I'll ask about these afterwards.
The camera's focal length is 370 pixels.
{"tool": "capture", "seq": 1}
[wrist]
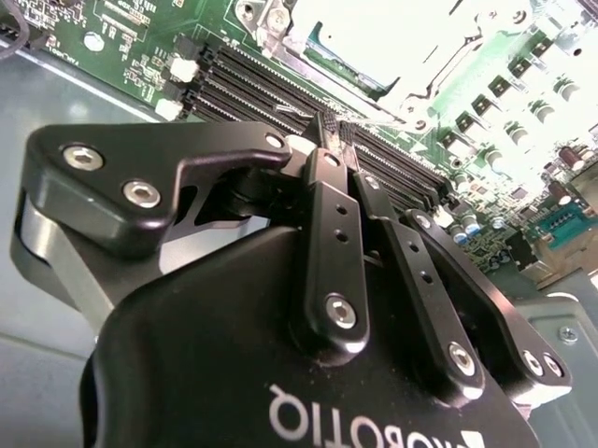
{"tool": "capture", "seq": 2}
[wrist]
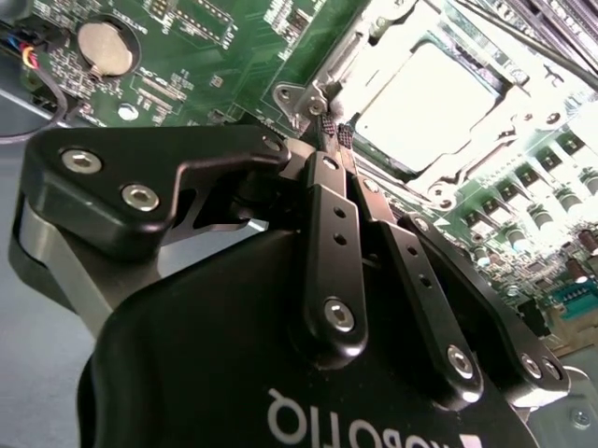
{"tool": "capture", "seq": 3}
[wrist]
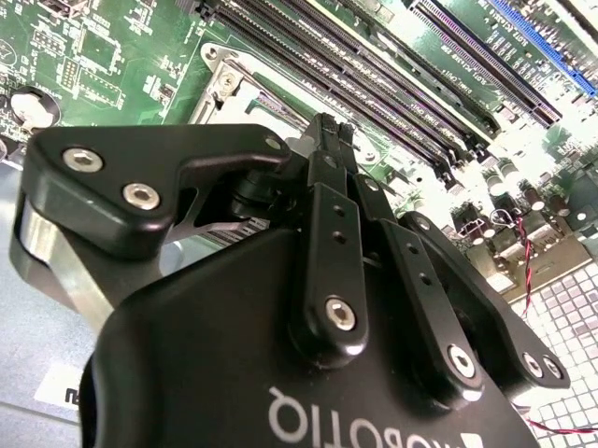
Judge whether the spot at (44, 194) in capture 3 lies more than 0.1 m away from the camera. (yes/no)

No

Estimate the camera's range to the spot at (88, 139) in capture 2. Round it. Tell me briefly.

It's roughly 0.08 m from the lens.

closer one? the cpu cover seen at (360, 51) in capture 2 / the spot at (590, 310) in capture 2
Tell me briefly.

The cpu cover seen at (360, 51) in capture 2 is nearer the lens.

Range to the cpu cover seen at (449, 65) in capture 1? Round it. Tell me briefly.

That's 0.16 m.

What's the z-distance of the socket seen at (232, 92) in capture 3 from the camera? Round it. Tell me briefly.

About 0.18 m from the camera.

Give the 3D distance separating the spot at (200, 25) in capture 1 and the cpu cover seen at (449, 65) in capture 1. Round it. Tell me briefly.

Looks like 0.11 m.

